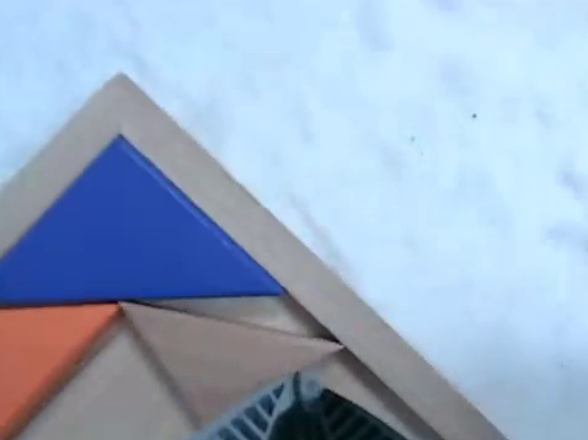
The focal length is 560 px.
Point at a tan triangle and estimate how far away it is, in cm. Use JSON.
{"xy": [218, 360], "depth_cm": 11.9}
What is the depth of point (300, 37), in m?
0.111
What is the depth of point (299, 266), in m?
0.117
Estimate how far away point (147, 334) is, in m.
0.117
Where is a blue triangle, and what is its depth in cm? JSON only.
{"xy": [122, 236], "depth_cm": 11.2}
